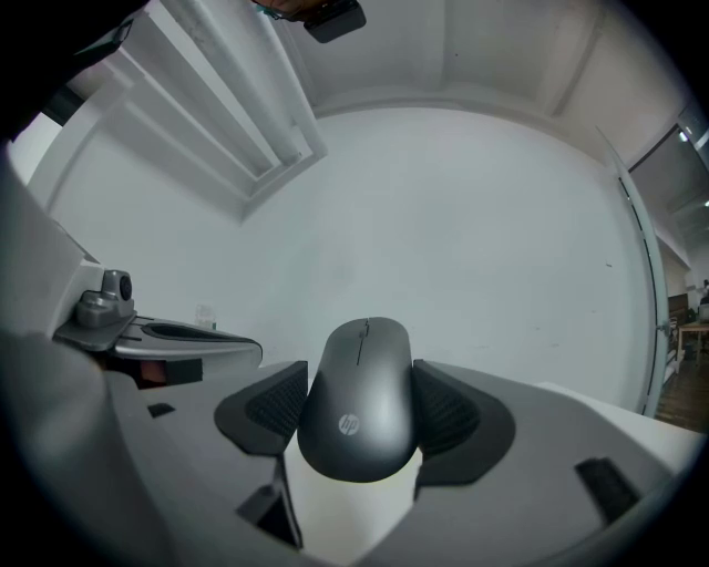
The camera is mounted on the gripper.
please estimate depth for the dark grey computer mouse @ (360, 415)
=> 60 mm.
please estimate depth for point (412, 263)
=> 646 mm.
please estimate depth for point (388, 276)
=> 657 mm.
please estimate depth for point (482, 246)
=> 594 mm.
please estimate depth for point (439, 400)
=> 60 mm.
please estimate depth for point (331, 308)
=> 682 mm.
